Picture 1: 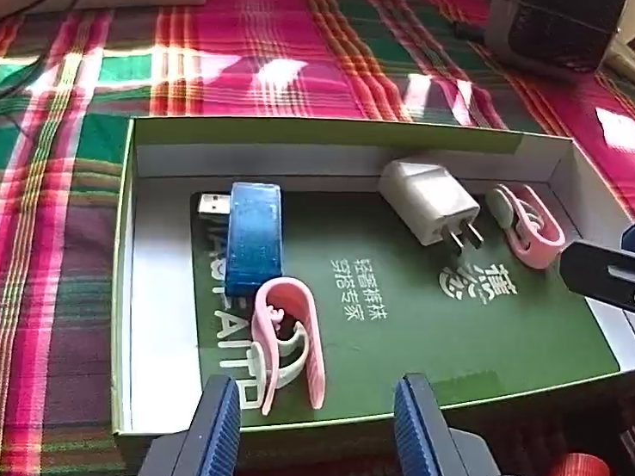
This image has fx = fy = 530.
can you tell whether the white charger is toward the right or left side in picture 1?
right
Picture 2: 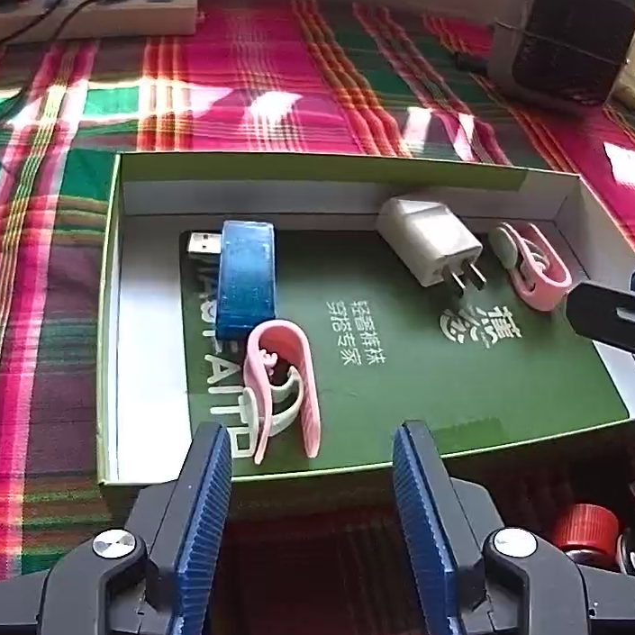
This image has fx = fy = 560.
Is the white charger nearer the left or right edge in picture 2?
right
